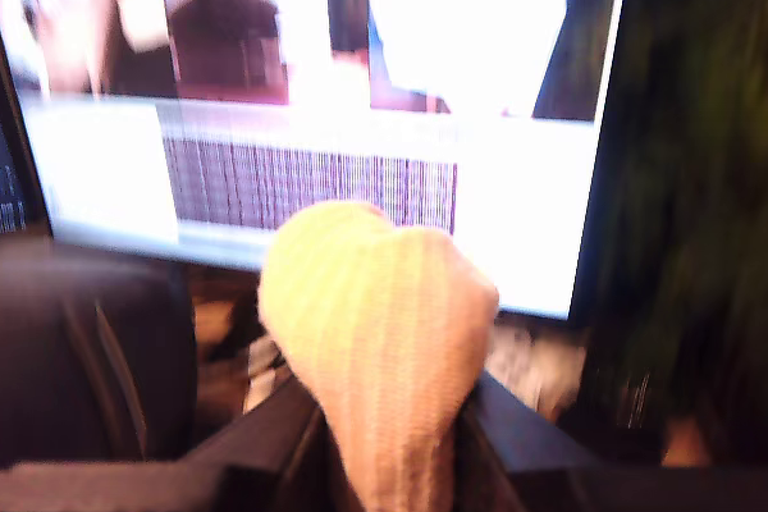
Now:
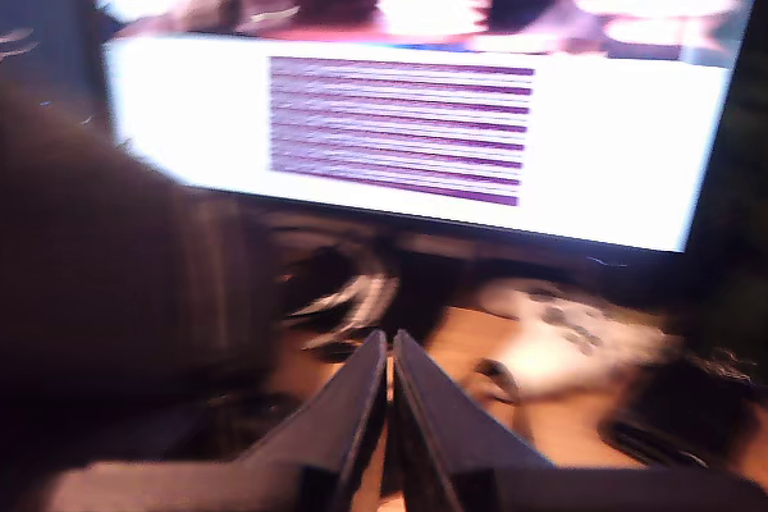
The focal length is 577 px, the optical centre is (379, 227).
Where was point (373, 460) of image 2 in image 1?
on the gripper
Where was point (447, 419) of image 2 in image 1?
on the gripper
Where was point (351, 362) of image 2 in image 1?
on the gripper
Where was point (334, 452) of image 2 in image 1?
on the gripper
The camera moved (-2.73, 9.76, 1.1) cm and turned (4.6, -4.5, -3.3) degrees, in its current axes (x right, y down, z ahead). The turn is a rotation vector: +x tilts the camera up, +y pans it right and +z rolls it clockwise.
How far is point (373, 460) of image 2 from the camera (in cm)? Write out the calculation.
Match in image 1: it moves with the camera, so can't triangulate
Depth by eye ≈ 10.7 cm
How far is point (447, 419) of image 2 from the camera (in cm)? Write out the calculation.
Match in image 1: it moves with the camera, so can't triangulate
Depth by eye ≈ 9.0 cm
